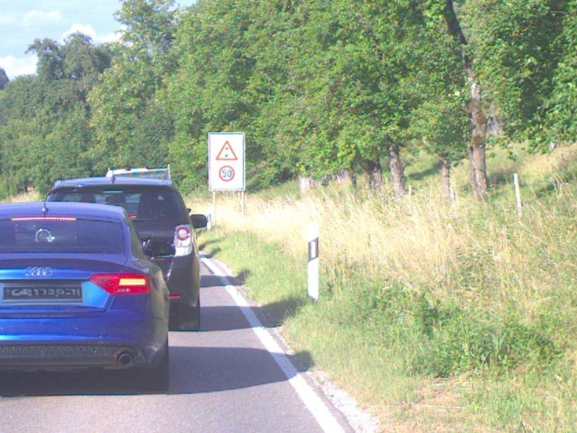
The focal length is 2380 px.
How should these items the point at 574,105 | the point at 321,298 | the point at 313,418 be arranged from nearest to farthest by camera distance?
the point at 313,418, the point at 321,298, the point at 574,105

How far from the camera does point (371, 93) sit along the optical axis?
180 ft

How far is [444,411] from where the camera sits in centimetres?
1551

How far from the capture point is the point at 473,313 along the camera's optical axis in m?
20.8

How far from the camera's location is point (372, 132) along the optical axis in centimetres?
5570

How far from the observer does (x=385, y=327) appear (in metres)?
22.1

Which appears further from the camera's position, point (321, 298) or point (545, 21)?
point (545, 21)

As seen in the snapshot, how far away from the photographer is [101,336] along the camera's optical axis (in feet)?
53.7

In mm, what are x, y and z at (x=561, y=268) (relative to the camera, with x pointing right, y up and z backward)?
(2718, -516, -23786)

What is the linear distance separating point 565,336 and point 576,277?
15.8 feet

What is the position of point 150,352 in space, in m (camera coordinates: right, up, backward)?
(-0.95, -0.93, -16.39)

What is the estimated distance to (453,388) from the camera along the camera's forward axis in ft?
52.9

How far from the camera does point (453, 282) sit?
83.9ft

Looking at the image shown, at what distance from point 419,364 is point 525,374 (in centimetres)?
86

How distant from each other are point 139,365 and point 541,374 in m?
3.37

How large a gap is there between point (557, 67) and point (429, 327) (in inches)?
739

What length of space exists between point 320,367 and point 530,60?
18479 millimetres

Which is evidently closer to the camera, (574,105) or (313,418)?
(313,418)

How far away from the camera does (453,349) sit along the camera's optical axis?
18.3 metres

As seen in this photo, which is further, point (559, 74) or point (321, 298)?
point (559, 74)

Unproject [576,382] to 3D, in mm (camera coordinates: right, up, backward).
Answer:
(2017, -1152, -16707)

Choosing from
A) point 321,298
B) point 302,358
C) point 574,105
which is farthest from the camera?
point 574,105

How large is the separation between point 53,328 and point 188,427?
1749 millimetres
